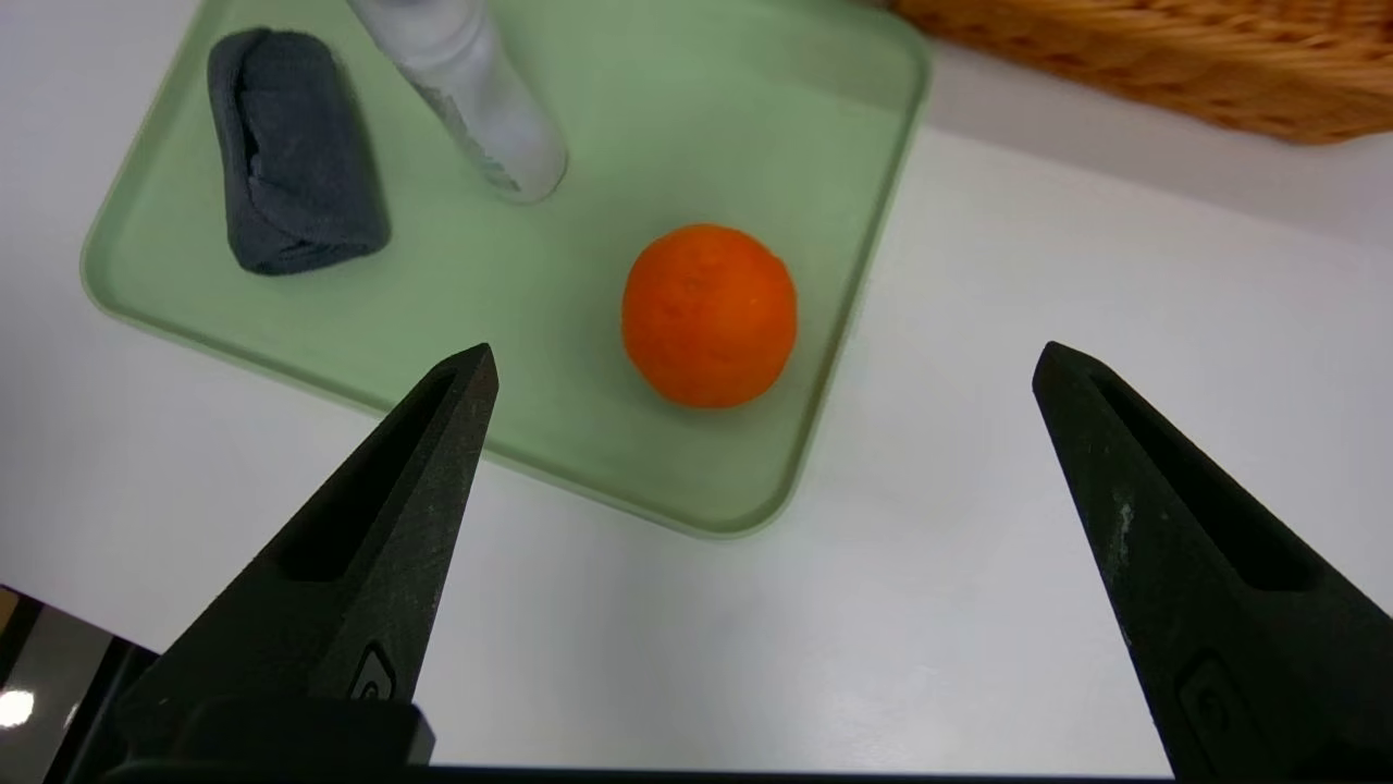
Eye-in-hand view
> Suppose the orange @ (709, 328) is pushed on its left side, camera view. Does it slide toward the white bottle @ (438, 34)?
no
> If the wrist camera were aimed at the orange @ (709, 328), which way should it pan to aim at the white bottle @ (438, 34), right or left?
left
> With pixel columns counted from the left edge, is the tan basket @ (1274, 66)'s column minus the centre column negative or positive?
positive
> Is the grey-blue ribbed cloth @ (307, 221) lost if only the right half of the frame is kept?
yes
